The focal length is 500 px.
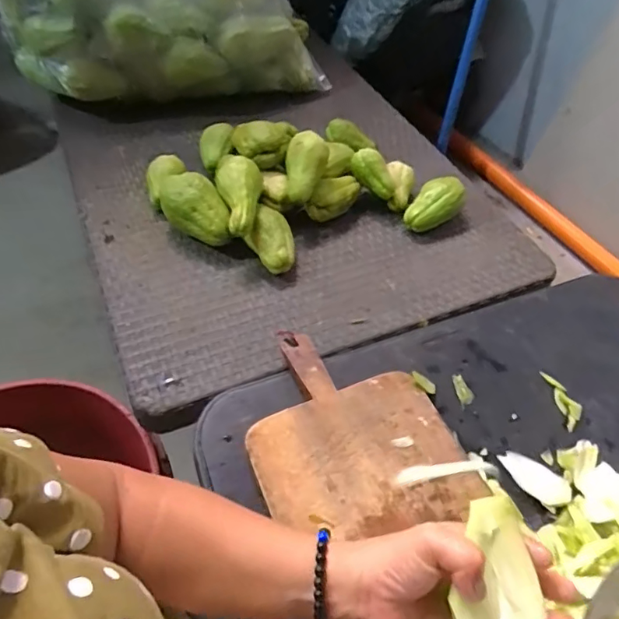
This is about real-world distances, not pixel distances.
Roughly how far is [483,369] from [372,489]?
0.255 m

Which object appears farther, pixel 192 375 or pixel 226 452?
pixel 192 375

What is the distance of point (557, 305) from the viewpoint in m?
0.791

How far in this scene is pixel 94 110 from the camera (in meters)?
1.043

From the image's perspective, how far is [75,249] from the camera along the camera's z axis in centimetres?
176.3

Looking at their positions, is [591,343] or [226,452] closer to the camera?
[226,452]

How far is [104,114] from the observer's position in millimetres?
1080

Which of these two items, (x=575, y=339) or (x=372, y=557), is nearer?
(x=372, y=557)

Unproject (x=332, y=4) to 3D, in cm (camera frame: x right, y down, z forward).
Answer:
(9.7, -131.9, 210.6)

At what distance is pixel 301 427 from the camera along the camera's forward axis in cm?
59.5

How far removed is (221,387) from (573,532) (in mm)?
445

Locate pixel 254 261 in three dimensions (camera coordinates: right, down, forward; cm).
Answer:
(-9.1, -8.1, 82.2)

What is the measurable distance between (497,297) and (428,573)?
0.580 meters

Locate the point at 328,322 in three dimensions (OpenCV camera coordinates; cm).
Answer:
(2.9, 2.0, 76.3)

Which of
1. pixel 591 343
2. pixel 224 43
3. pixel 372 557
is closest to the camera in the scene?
pixel 372 557

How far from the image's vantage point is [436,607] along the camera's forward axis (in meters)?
0.339

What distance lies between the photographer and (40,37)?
0.965 m

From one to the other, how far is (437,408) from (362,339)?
0.150 metres

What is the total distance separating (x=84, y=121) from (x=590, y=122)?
53.42 inches

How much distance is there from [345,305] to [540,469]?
1.125 feet

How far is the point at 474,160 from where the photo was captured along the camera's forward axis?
1691 mm

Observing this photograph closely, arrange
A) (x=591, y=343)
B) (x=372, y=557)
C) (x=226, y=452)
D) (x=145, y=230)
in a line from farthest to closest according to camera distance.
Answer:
(x=145, y=230) > (x=591, y=343) > (x=226, y=452) > (x=372, y=557)

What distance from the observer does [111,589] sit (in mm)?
225
